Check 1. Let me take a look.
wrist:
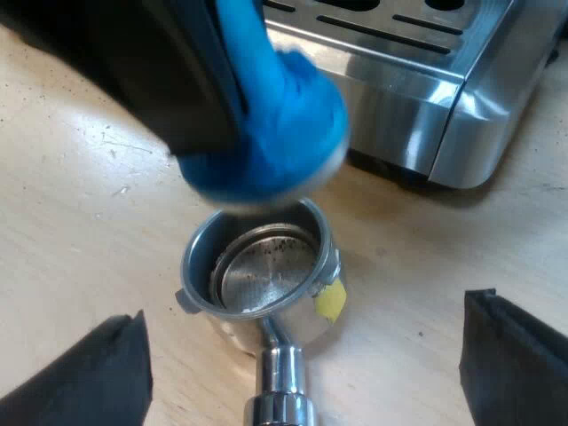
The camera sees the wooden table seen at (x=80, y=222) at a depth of 266 mm.
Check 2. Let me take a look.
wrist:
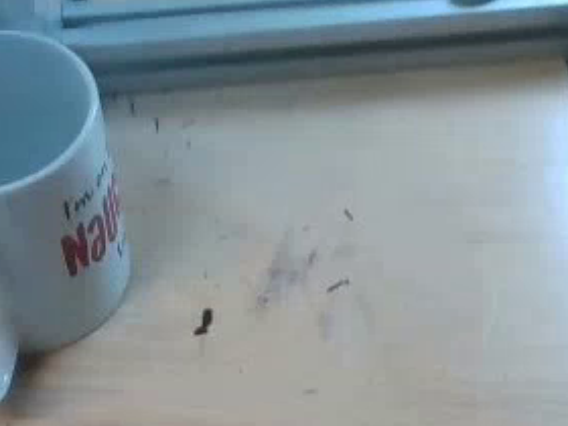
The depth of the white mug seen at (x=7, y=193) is 410 mm.
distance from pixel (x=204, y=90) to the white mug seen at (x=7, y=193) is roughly 185 mm
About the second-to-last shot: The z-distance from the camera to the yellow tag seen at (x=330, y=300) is 198 mm.
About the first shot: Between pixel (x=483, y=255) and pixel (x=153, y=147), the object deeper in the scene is pixel (x=153, y=147).
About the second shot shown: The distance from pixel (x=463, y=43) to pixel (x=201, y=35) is 118 mm.
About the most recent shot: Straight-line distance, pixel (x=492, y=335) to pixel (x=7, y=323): 184 mm.
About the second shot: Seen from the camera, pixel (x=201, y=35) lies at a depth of 562 mm.
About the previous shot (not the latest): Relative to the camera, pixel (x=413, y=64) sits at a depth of 239 mm.
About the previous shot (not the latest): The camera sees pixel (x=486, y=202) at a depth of 264 mm.
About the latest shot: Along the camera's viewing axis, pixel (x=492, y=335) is 482 mm out.
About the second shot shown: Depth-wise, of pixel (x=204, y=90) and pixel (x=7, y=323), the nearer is pixel (x=7, y=323).
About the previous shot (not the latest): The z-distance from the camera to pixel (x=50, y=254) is 254 mm.
